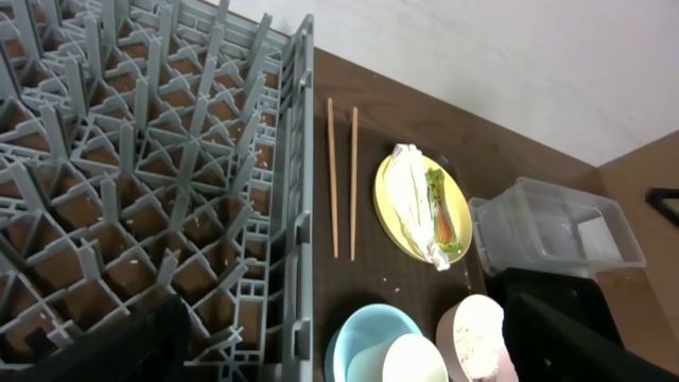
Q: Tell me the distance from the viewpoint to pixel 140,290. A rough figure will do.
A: Estimated at 30 cm.
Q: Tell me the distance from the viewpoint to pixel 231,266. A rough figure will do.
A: Estimated at 35 cm.
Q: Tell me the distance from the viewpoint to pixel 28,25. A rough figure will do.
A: Estimated at 32 cm.
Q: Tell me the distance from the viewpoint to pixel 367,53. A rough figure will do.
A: Estimated at 61 cm.
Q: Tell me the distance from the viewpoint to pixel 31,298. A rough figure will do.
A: Estimated at 26 cm.
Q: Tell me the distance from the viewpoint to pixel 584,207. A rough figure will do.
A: Estimated at 69 cm.
